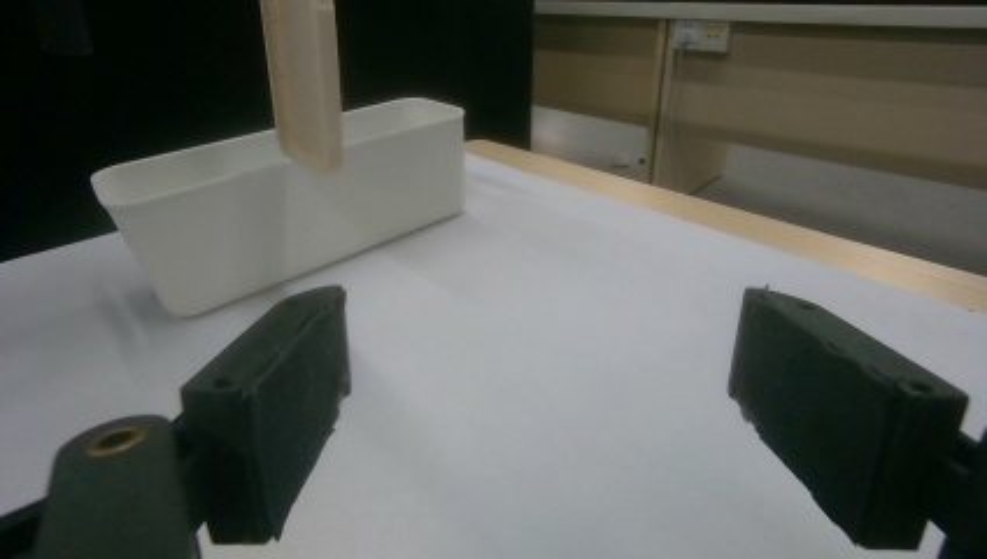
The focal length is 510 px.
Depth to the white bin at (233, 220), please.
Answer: 0.350 meters.
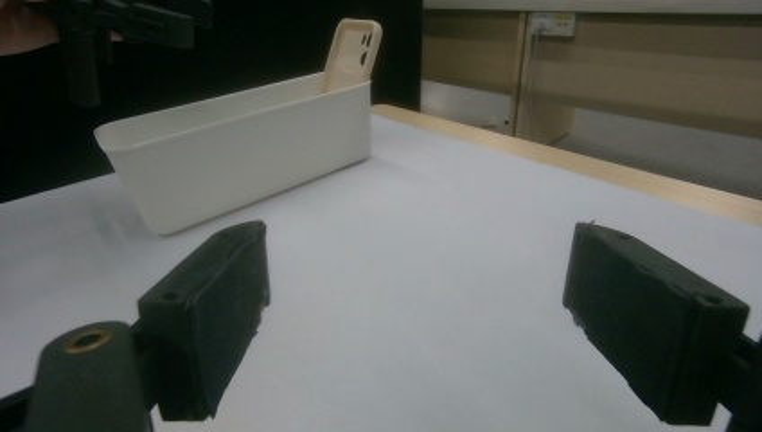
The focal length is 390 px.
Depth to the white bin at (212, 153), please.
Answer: 0.364 meters.
